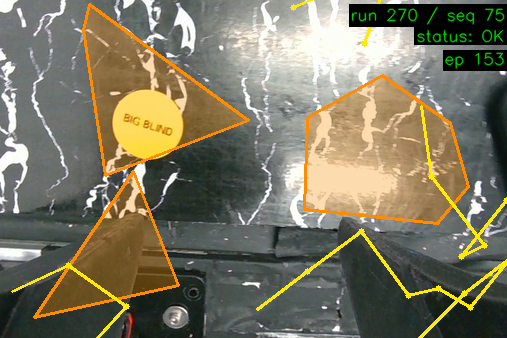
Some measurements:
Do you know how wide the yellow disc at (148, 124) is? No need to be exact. Around 2 inches.
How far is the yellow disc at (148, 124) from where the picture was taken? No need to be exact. Around 9 inches.
